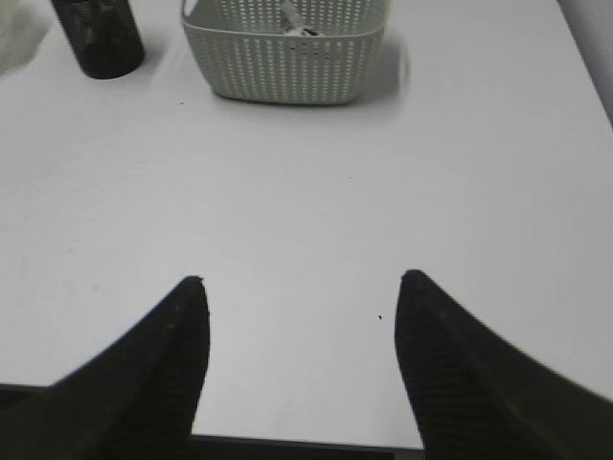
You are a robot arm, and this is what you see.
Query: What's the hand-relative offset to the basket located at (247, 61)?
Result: 48 mm left, 16 mm up, 383 mm forward
